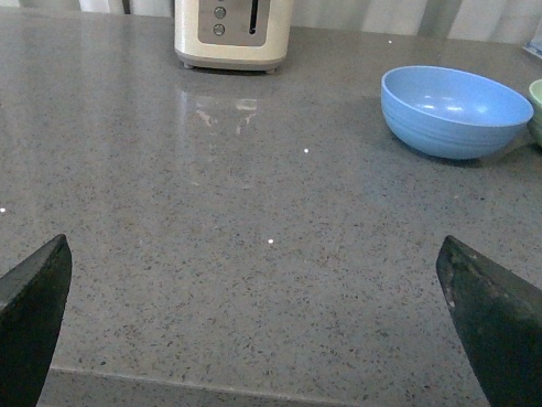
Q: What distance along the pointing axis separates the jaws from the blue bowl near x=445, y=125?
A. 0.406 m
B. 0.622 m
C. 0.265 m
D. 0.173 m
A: C
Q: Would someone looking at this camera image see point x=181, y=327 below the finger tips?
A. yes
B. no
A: A
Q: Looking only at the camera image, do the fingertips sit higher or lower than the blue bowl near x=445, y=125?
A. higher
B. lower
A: B
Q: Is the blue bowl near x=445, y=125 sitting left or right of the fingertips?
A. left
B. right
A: B
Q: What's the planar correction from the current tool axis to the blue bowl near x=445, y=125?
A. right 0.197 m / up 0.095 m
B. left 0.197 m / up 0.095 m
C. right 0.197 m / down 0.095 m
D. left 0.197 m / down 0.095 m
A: C
